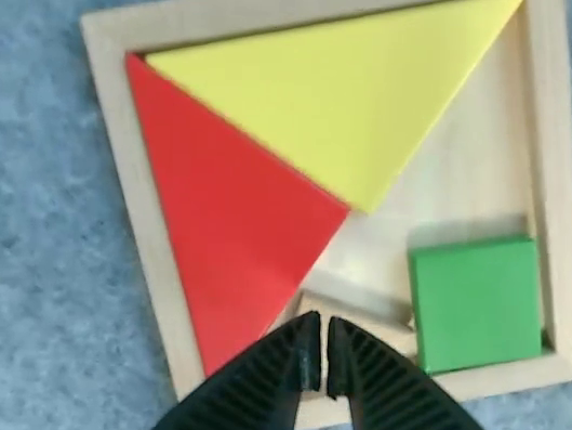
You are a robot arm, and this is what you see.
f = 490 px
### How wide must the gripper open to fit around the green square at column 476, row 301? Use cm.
3.6

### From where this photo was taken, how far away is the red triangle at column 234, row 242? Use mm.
131

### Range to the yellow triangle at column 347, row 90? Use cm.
12.5

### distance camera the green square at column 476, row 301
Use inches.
5.4

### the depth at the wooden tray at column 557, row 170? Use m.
0.134

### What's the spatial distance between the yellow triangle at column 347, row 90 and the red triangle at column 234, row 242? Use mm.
50

